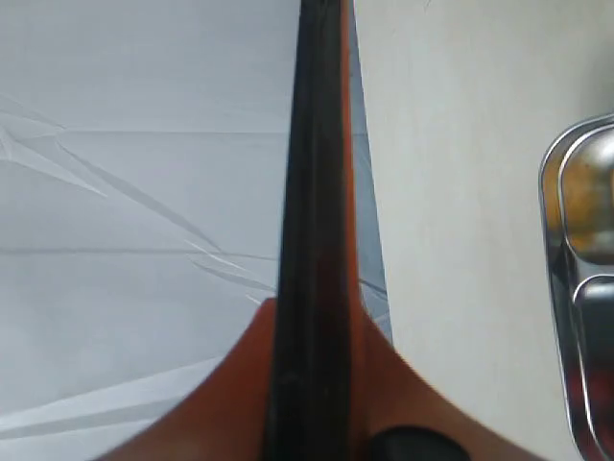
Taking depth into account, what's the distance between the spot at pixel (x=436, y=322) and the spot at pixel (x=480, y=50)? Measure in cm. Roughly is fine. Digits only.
27
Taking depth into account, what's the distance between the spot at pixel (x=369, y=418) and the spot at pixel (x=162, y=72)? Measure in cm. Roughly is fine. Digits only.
56
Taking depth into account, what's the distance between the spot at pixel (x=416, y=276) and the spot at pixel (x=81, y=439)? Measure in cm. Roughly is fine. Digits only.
39
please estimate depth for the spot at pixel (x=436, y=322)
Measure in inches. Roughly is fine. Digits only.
20
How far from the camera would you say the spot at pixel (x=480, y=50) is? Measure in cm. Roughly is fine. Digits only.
43
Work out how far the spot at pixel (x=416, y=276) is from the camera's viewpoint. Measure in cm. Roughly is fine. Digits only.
52
